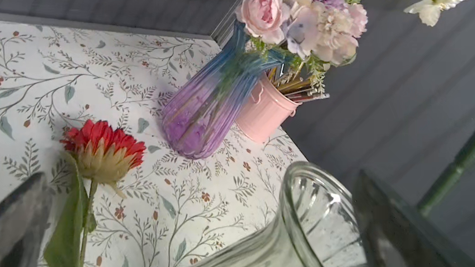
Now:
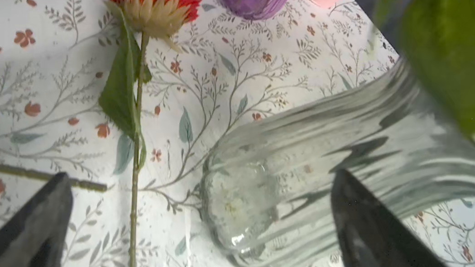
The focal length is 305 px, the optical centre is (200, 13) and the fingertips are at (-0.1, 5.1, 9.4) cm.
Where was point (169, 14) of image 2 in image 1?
[117, 162]
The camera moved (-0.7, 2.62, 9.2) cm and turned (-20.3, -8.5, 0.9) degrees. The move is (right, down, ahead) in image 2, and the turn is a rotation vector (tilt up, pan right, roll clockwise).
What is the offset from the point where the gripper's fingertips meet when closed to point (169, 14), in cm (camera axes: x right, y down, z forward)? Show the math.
In image 1: (117, 162)
Lens distortion: small, but non-square pixels can throw off triangulation
Depth by eye ≈ 28.3 cm
Right of the camera = (x - centre x) × depth / focal length = (169 - 200) × 28.3 / 305 = -2.9 cm
Down from the camera = (y - centre y) × depth / focal length = (14 - 13) × 28.3 / 305 = 0.1 cm
From the fingertips = (right, down, depth) - fingertips = (-2.9, 0.1, 28.3) - (-0.1, 5.1, 9.4) = (-2.8, -5.0, 18.9) cm
Between the fingers? no
